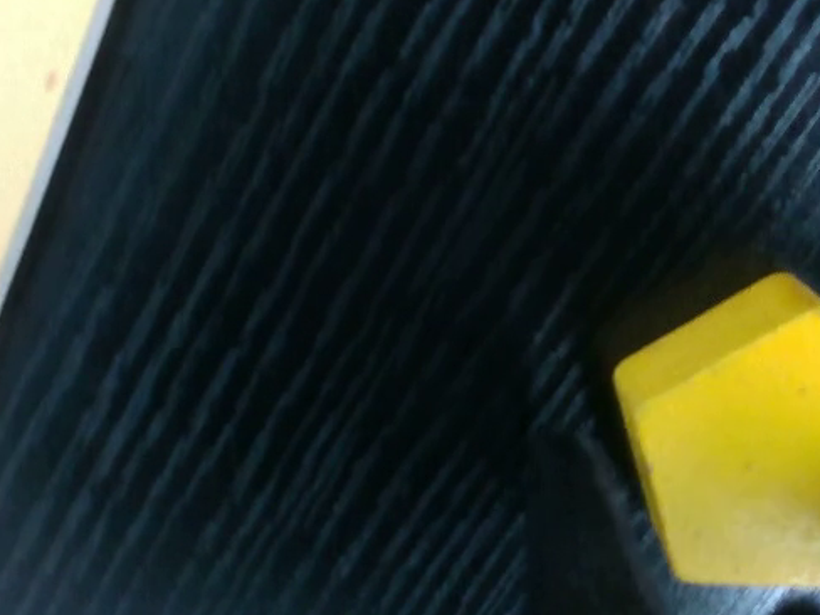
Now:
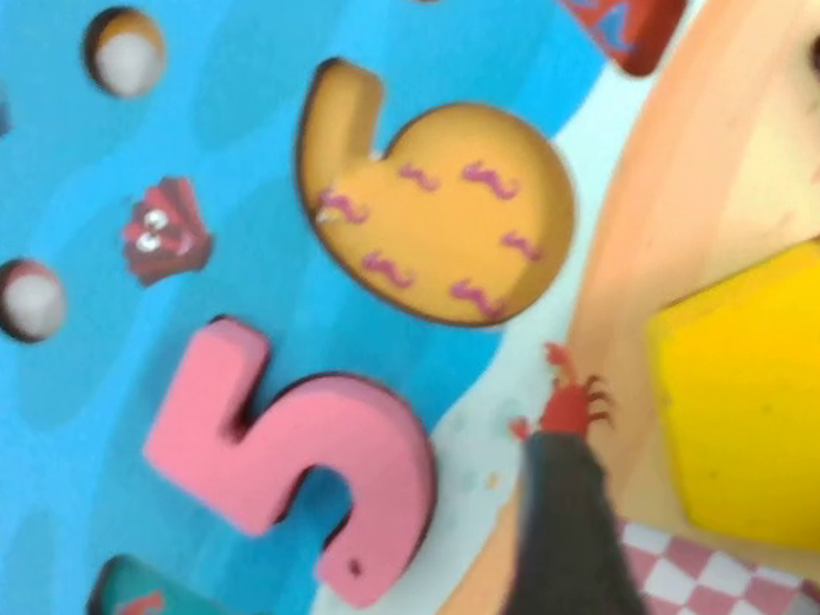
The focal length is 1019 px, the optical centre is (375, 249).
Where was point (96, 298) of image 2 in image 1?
out of view
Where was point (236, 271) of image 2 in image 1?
out of view
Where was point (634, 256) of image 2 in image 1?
out of view
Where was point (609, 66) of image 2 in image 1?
out of view
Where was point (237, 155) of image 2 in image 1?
out of view
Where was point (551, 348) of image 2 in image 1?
out of view
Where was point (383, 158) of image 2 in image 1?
out of view
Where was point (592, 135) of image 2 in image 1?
out of view
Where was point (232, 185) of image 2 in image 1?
out of view
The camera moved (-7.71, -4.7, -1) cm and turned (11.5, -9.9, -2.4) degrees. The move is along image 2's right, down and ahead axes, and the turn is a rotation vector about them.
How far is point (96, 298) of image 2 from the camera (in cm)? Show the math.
Match in image 1: out of view, so can't triangulate
Depth: about 14.5 cm
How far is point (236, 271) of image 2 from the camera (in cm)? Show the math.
Match in image 1: out of view, so can't triangulate
Depth: about 14.0 cm
